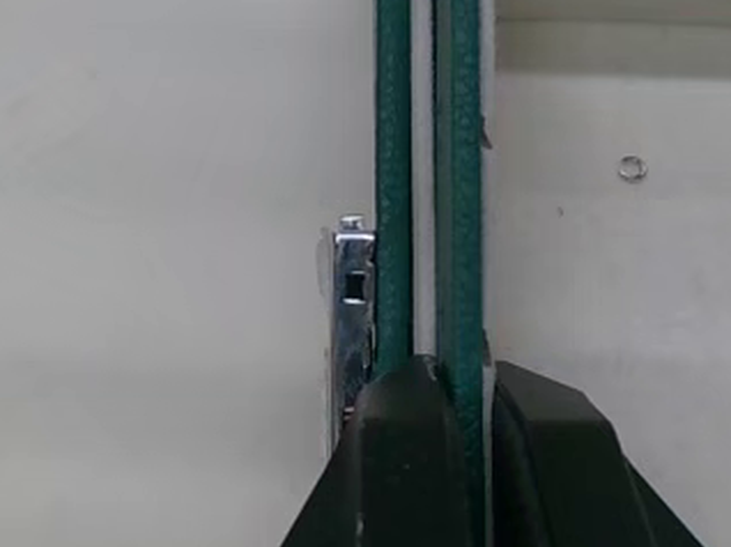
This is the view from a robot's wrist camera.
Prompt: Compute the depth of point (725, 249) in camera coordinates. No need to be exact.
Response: 120mm

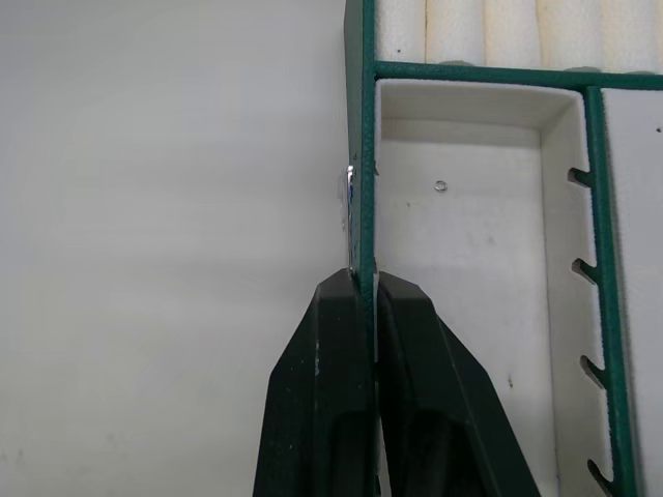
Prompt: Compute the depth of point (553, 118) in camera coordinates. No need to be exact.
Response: 117mm

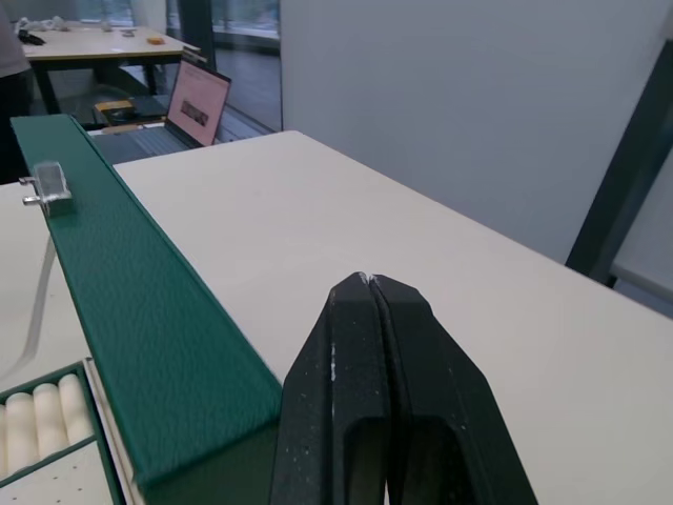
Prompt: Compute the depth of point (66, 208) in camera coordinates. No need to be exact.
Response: 171mm

